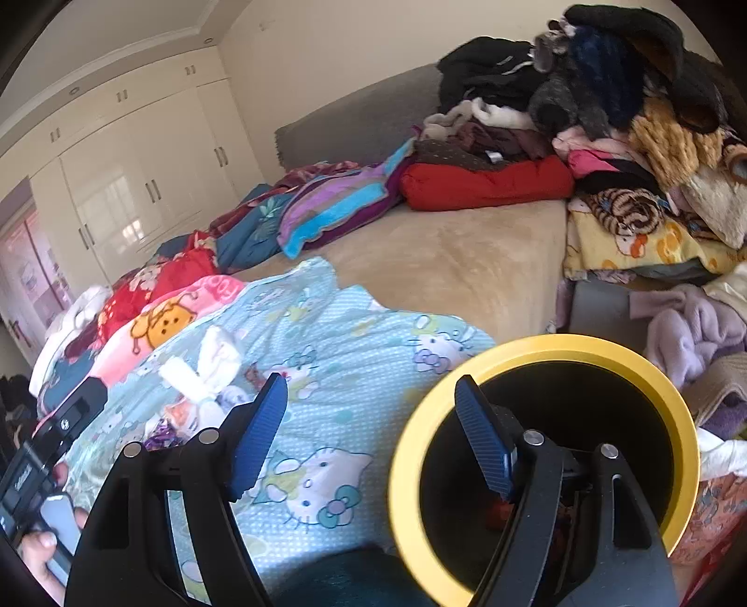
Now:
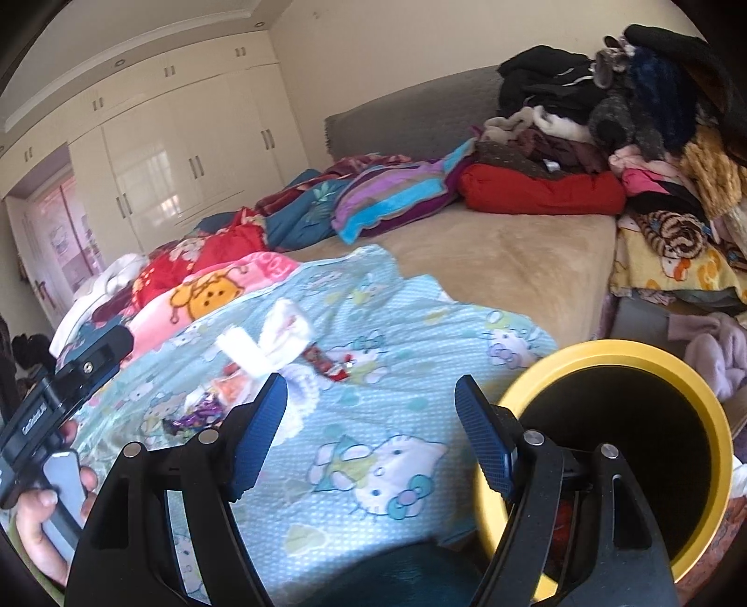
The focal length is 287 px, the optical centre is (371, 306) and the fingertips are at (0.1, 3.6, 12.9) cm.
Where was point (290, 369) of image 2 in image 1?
[227, 391]
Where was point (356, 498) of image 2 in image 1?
[289, 509]
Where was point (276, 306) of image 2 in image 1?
[208, 333]
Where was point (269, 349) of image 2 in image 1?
[206, 376]
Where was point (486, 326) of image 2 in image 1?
[412, 332]
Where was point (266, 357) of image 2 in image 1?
[204, 383]
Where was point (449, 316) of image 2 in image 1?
[375, 325]
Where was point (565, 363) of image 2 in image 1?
[496, 363]
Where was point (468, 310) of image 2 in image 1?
[394, 318]
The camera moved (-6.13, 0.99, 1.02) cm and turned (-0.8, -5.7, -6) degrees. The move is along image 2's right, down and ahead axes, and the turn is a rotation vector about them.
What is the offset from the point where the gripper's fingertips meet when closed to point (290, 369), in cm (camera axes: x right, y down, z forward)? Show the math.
Match in image 1: (227, 391)
Lens distortion: too large to triangulate
Estimated depth: about 31.2 cm
Right of the camera: about -9.2 cm
Down from the camera: about 7.1 cm
Offset = (right, down, depth) - fingertips = (-9.2, 7.1, 31.2) - (0.1, 3.6, 12.9) = (-9.3, 3.5, 18.3) cm
Is that point where the fingertips would close? no
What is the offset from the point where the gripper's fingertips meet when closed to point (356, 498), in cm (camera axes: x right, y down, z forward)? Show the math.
Match in image 1: (289, 509)
Lens distortion: too large to triangulate
Estimated depth: about 20.8 cm
Right of the camera: about -1.3 cm
Down from the camera: about 16.6 cm
Offset = (right, down, depth) - fingertips = (-1.3, 16.6, 20.8) - (0.1, 3.6, 12.9) = (-1.4, 13.0, 7.9) cm
Is that point where the fingertips would close? no
